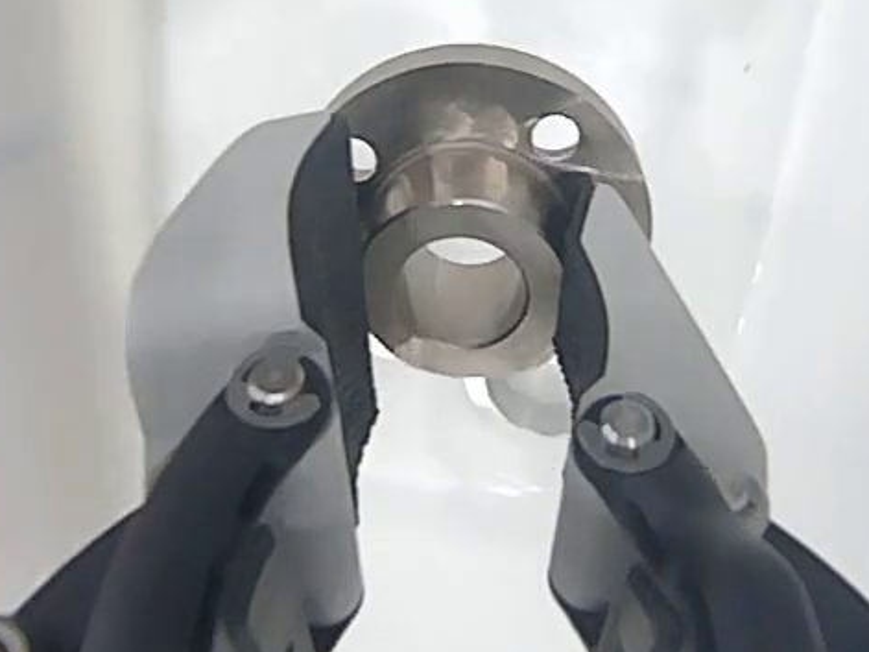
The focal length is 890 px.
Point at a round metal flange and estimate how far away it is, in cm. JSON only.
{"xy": [473, 143], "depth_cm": 12.8}
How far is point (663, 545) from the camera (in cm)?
7.9
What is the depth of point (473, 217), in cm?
12.0
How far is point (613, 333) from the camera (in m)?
0.101
